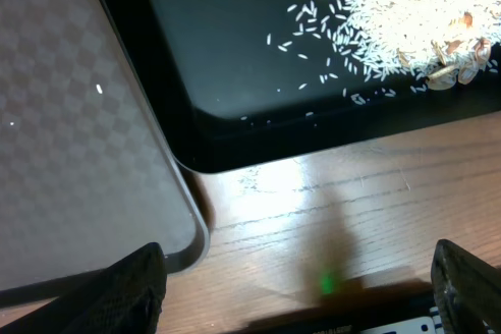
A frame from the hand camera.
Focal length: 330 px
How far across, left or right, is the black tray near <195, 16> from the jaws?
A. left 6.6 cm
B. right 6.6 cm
A. left 6.6 cm
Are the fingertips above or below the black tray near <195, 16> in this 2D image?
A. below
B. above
A. below
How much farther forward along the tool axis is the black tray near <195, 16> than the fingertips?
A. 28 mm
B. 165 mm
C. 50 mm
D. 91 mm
B. 165 mm
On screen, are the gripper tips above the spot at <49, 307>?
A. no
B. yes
B. yes
